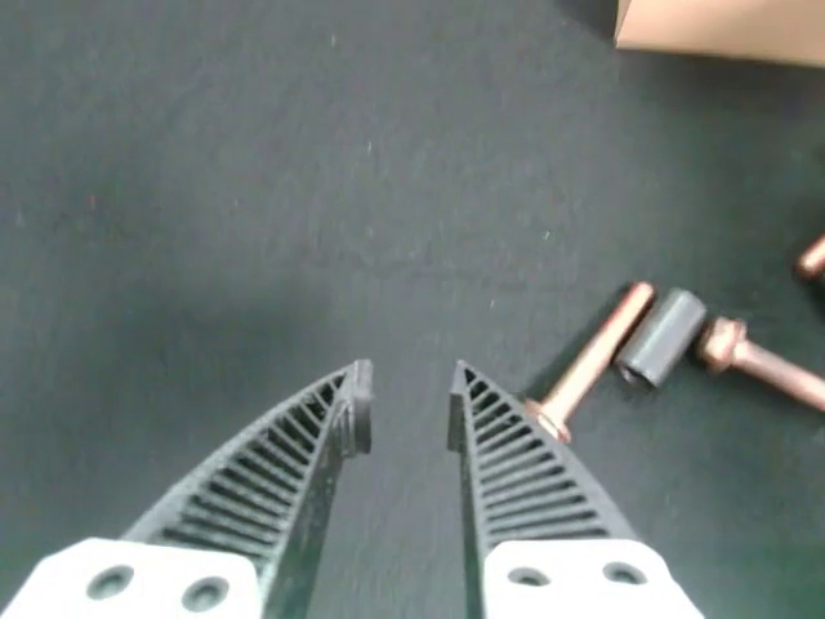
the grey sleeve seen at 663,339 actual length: 4 centimeters
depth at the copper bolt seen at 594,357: 21 centimeters
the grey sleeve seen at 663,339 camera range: 20 centimeters
